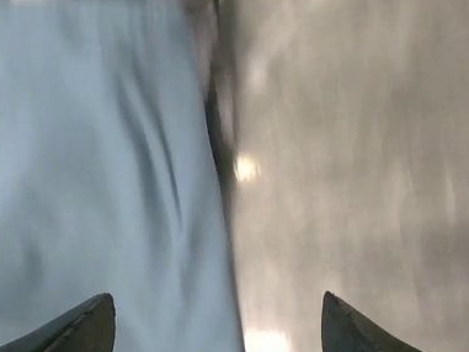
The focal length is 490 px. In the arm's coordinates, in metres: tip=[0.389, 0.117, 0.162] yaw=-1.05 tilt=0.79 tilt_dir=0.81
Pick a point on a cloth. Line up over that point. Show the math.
Cloth: at (21, 175)
Where the gripper would land: (295, 247)
Error right in the image ~ -0.188 m
Error up in the image ~ 0.044 m
Image right, in the arm's axes = (cos(yaw), sin(yaw)) = (cos(-1.05), sin(-1.05)) = (0.498, -0.867)
Image up, in the arm's axes = (-sin(yaw), cos(yaw)) = (0.867, 0.498)
Move = error right * image right + error up * image up = -0.188 * (0.498, -0.867) + 0.044 * (0.867, 0.498) = (-0.055, 0.185) m
New position = tip + move = (0.389, 0.117) + (-0.055, 0.185) = (0.334, 0.302) m
Distance to move = sqrt((-0.055)**2 + 0.185**2) = 0.193 m
Lined up already (within 0.02 m)? 0.193 >= 0.02, so no
